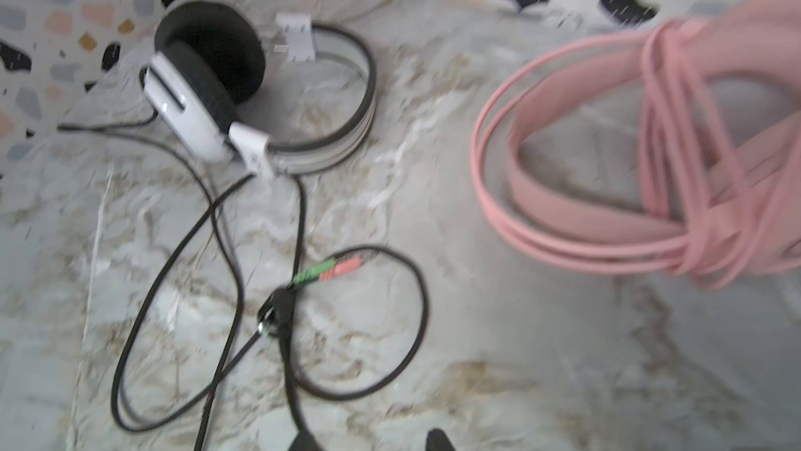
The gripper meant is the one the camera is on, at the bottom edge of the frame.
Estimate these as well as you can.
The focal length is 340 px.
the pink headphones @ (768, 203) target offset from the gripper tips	19.1 cm right, 3.6 cm up and 9.0 cm forward
